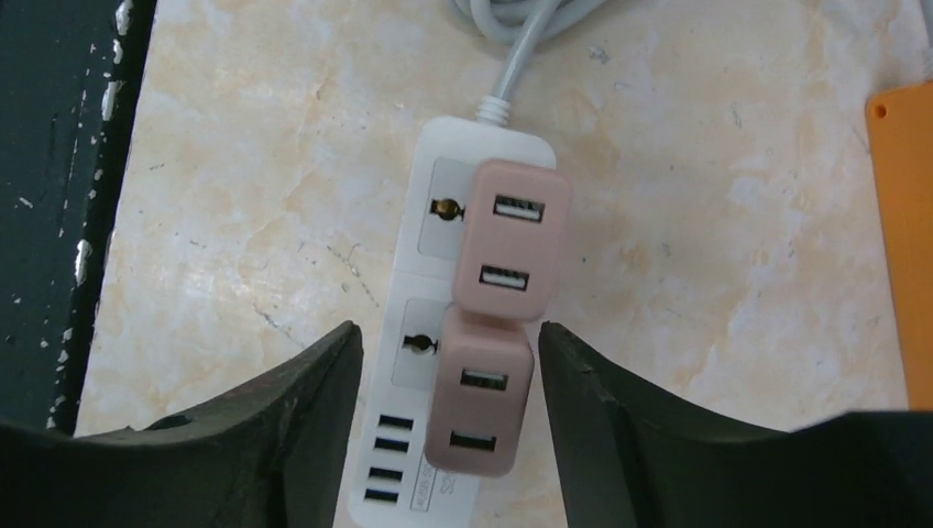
1. In pixel coordinates where y counts downward from the top row, which of the white power strip or the plug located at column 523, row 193 has the larger y value?
The white power strip
2. If someone denied that the plug is nearer the camera than the white power strip, would they be wrong or right?
Wrong
